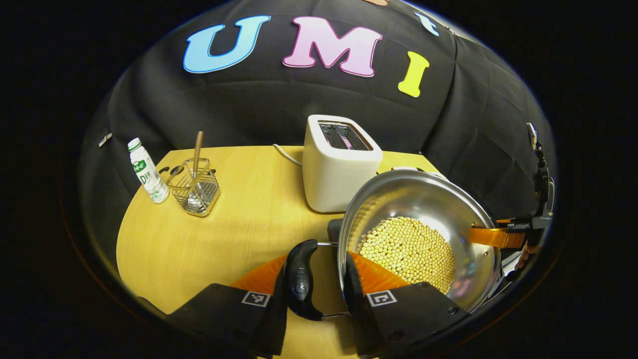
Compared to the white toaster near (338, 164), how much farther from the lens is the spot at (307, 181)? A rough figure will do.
That's about 9 centimetres.
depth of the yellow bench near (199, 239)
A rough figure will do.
I'd estimate 23 centimetres.
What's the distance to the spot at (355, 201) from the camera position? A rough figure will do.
Roughly 15 centimetres from the viewpoint.
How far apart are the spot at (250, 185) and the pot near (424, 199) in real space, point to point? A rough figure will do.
I get 38 centimetres.
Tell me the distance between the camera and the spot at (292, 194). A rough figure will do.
I'd estimate 37 centimetres.
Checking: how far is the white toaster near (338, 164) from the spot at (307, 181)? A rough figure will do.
Roughly 11 centimetres.
